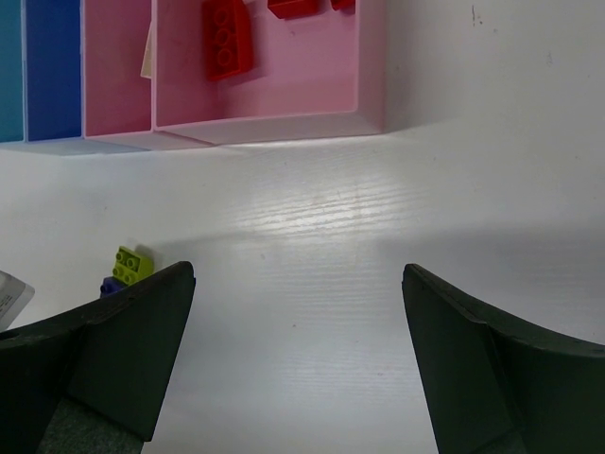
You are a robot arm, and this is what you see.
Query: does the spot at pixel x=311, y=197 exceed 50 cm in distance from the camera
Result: no
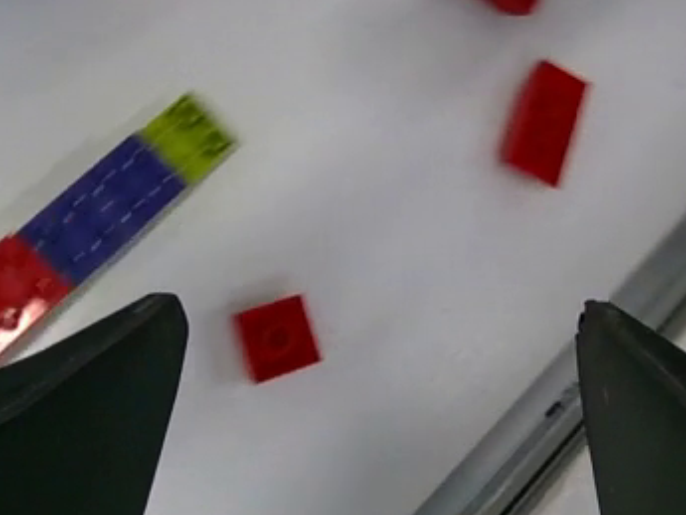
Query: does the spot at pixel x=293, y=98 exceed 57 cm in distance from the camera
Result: no
